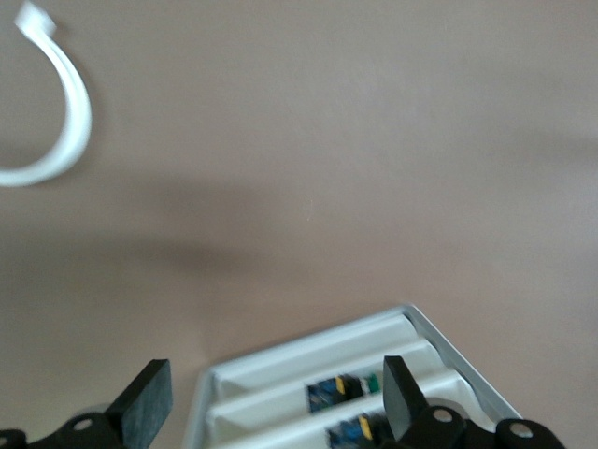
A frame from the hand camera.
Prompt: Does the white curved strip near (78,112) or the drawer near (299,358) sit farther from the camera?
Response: the drawer

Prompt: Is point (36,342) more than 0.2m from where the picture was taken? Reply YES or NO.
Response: YES

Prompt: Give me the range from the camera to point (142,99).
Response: ~0.380m

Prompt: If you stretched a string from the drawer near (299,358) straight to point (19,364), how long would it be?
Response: ~0.346m

